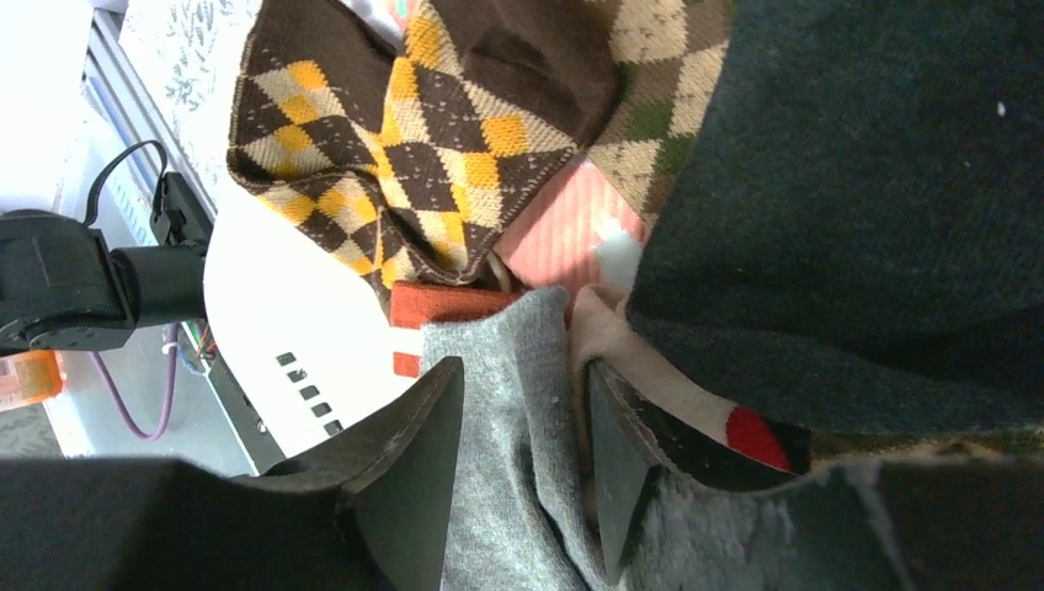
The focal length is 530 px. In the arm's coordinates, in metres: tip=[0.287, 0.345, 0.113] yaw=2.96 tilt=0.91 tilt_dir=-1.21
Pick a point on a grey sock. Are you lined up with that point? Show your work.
Grey sock: pixel (520, 544)
Where the gripper would land if lowered vertically: (546, 358)
Error right in the image ≈ -0.007 m
Error up in the image ≈ -0.061 m
Image right, in the arm's axes = (cos(yaw), sin(yaw)) = (cos(2.96), sin(2.96)) = (-0.984, 0.181)
Image up, in the arm's axes = (-sin(yaw), cos(yaw)) = (-0.181, -0.984)
Move = error right * image right + error up * image up = -0.007 * (-0.984, 0.181) + (-0.061) * (-0.181, -0.984) = (0.018, 0.059) m
Target = tip + move = (0.287, 0.345) + (0.018, 0.059) = (0.305, 0.404) m
Distance to move = sqrt(0.018^2 + 0.059^2) = 0.062 m
Lined up (within 0.02 m)? 0.062 >= 0.02, so no
